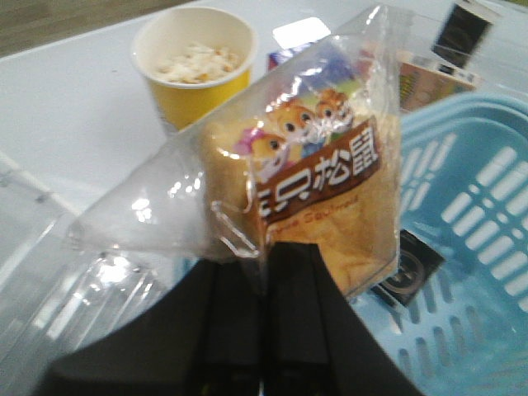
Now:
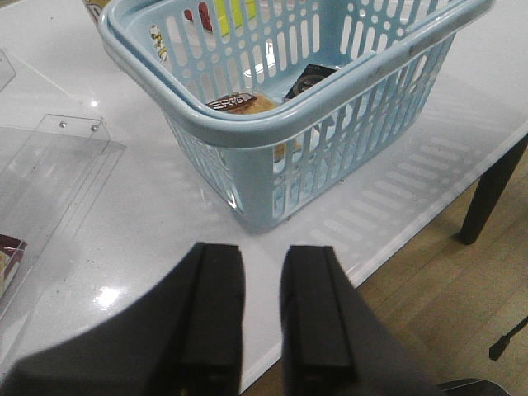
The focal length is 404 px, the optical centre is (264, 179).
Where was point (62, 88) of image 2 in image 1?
[113, 181]
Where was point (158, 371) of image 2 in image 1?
on the gripper
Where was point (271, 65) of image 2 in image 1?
hidden
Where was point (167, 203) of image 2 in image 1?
out of view
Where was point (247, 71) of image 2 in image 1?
hidden
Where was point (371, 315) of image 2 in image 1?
on the gripper
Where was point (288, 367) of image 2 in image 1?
on the gripper
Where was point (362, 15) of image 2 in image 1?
[487, 205]
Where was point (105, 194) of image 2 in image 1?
hidden
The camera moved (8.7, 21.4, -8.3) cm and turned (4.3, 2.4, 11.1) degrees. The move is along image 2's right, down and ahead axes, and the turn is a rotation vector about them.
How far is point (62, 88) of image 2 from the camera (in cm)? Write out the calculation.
Match in image 1: (113, 181)
Lens distortion: small
Without the rotation = (113, 181) rotated by (-4.3, -2.4, -11.1) degrees = (99, 243)
Shift in y = 243 - 88 = 155 px
Pixels from centre = 243 - 179 = 64 px
Depth = (focal length * move down - pixels from centre * move ahead) / shift = (404 * 21.4 - 64 * (-8.3)) / 155 = (8645.6 - (-531.2)) / 155 = 9176.8 / 155 = 59.2 cm
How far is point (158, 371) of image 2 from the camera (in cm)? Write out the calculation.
Match in image 1: it moves with the camera, so can't triangulate
Depth by eye: about 6.3 cm
